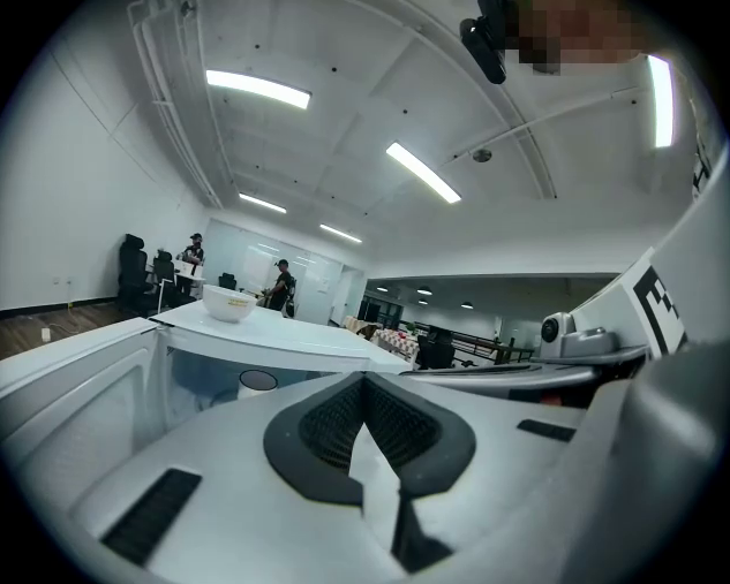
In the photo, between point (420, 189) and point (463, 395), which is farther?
point (420, 189)

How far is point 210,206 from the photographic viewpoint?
12.665 ft

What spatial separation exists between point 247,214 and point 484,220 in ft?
20.123

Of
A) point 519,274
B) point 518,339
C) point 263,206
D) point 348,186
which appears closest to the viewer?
point 519,274

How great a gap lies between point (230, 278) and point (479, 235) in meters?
5.867

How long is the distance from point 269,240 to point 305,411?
570.4 cm

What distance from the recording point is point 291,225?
5045 millimetres

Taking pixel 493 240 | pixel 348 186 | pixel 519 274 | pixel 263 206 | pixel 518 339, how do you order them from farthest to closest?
pixel 518 339, pixel 263 206, pixel 348 186, pixel 493 240, pixel 519 274

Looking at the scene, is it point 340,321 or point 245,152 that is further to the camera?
point 340,321

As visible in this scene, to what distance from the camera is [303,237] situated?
17.125ft

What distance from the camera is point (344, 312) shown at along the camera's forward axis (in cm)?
557.8

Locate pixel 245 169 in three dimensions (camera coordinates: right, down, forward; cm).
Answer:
(-311.7, -317.5, 341.5)

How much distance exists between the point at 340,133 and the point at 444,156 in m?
1.750

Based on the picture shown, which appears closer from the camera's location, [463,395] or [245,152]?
[463,395]

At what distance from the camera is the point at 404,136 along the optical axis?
82.57 inches

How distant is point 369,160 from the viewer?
2828 mm

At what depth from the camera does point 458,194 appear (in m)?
1.978

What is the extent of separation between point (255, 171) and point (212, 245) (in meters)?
2.417

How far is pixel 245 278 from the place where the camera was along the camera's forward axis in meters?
4.377

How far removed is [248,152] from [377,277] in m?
4.832

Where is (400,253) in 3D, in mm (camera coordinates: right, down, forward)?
(988, -1053, 4693)

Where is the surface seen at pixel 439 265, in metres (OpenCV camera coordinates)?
(1.603, -0.565, 3.536)

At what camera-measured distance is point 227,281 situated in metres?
3.870
